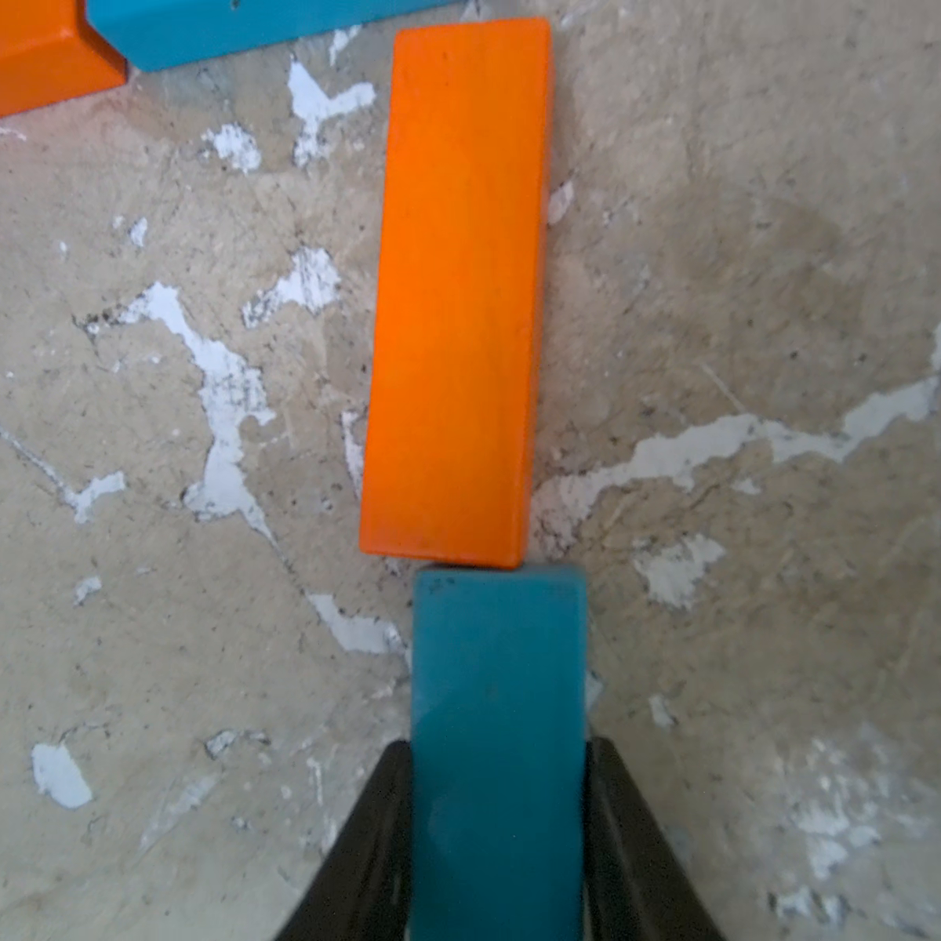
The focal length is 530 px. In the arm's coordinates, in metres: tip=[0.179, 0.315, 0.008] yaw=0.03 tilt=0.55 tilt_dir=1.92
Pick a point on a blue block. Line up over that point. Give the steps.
Blue block: at (499, 668)
Spot straight below the gripper: (496, 772)
Offset right in the picture ≈ 0.003 m
Offset up in the picture ≈ 0.020 m
Picture right, in the arm's axes = (cos(yaw), sin(yaw)) = (cos(0.03), sin(0.03)) = (1.000, 0.030)
Picture up, in the arm's axes = (-sin(yaw), cos(yaw)) = (-0.030, 1.000)
Move = offset right * picture right + offset up * picture up = 0.003 * (1.000, 0.030) + 0.020 * (-0.030, 1.000) = (0.002, 0.020) m
Target = tip + move = (0.179, 0.315) + (0.002, 0.020) = (0.181, 0.335) m
Distance to move = sqrt(0.002^2 + 0.020^2) = 0.02010 m
Already lined up (within 0.02 m)? 0.02010 >= 0.02, so no
